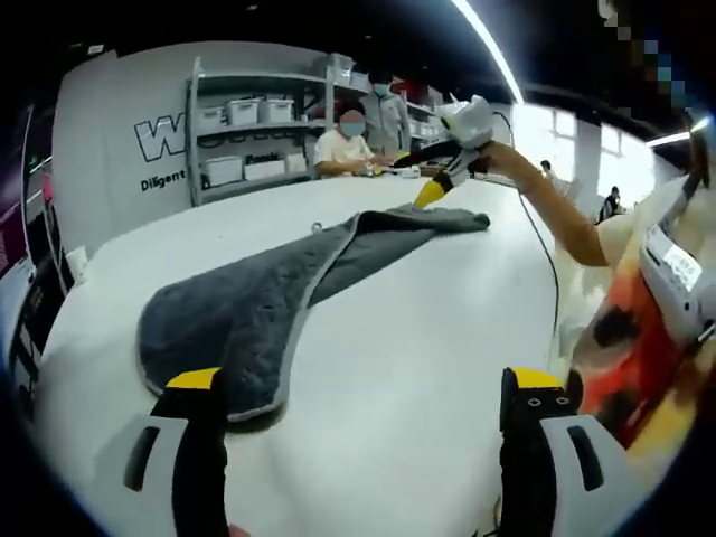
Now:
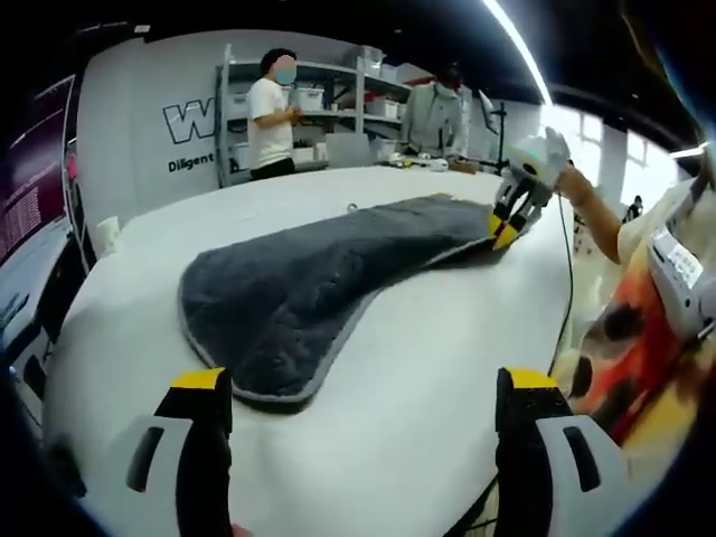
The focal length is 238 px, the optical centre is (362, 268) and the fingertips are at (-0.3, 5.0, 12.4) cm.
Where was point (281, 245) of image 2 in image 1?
[238, 276]
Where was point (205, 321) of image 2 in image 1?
[162, 364]
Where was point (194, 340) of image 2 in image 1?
[151, 384]
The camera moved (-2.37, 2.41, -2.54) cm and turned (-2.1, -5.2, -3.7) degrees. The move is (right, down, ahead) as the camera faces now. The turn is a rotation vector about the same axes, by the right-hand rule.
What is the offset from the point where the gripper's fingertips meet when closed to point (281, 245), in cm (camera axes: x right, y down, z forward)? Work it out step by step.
In image 1: (238, 276)
Lens distortion: too large to triangulate
Depth by eye ≈ 34.4 cm
Right of the camera ≈ -12.3 cm
Down from the camera ≈ -3.5 cm
From the fingertips = (right, down, depth) - fingertips = (-12.3, -3.5, 34.4) - (-0.3, 5.0, 12.4) = (-12.0, -8.5, 22.0) cm
Would the fingertips close on that exact spot? no
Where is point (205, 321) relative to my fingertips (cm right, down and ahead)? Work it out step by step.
In image 1: (162, 364)
Lens distortion: too large to triangulate
Depth by eye ≈ 18.9 cm
Right of the camera ≈ -15.3 cm
Down from the camera ≈ 5.2 cm
From the fingertips = (right, down, depth) - fingertips = (-15.3, 5.2, 18.9) - (-0.3, 5.0, 12.4) = (-15.0, 0.2, 6.5) cm
Would the fingertips close on that exact spot? no
